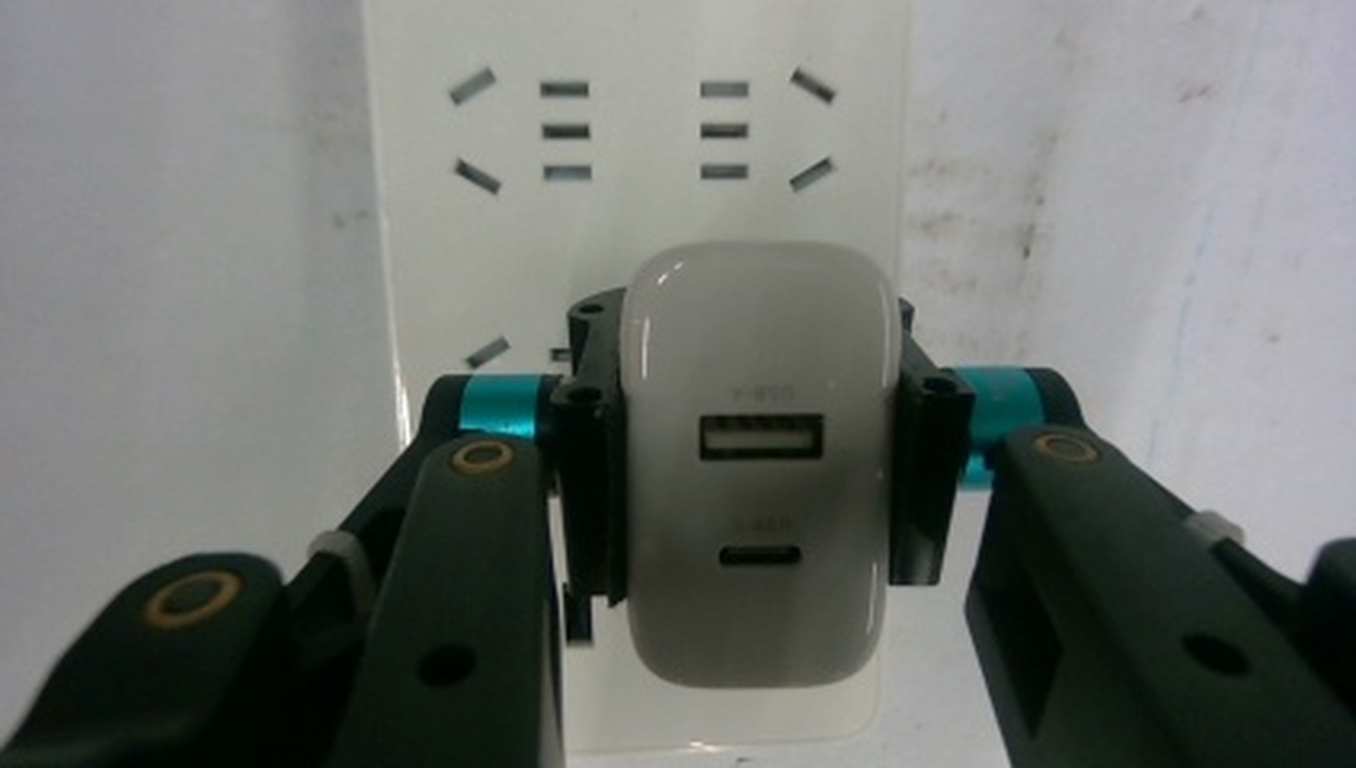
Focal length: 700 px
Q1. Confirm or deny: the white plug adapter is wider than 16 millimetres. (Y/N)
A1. Y

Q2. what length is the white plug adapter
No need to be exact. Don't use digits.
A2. sixty-one millimetres

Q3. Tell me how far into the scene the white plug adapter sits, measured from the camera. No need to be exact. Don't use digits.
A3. eighty-eight millimetres

